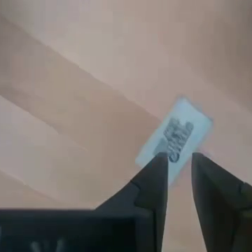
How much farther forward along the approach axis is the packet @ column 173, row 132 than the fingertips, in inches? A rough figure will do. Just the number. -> 3
